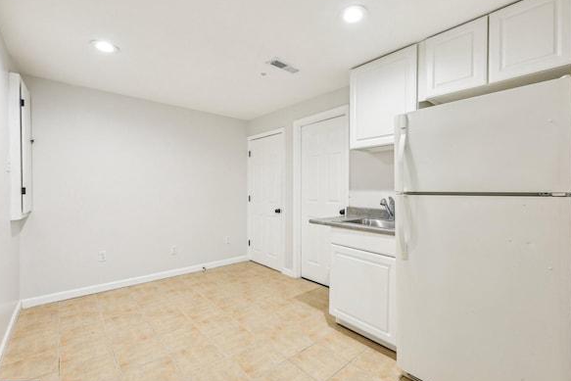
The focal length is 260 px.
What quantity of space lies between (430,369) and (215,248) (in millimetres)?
3231

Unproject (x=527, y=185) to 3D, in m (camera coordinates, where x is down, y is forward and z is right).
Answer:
(-0.02, 1.23, 1.13)

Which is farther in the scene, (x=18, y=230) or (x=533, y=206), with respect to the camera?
(x=18, y=230)

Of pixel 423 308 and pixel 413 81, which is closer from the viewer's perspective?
pixel 423 308

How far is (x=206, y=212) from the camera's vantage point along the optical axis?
4025mm

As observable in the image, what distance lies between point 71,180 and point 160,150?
103 cm

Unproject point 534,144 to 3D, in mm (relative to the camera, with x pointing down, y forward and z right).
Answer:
(-211, 1213, 1145)

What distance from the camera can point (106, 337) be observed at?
214 centimetres

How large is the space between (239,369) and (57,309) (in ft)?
7.16

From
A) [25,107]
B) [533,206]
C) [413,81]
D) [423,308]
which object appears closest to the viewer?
[533,206]

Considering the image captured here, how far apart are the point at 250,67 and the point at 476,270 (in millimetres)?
2395

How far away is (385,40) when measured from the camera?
2.06 metres

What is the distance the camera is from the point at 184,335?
218 centimetres

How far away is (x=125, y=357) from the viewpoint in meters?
1.88

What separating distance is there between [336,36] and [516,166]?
149 cm

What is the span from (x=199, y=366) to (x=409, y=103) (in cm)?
247

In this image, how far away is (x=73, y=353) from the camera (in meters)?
1.94

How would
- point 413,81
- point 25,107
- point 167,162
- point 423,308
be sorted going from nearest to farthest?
point 423,308 < point 413,81 < point 25,107 < point 167,162

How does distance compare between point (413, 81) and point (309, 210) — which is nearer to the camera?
point (413, 81)

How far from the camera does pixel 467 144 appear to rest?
4.59 ft

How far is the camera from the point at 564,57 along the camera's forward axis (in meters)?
1.46

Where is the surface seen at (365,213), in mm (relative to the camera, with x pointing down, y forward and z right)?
(236, 2737, 837)

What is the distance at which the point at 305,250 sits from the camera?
11.6 ft
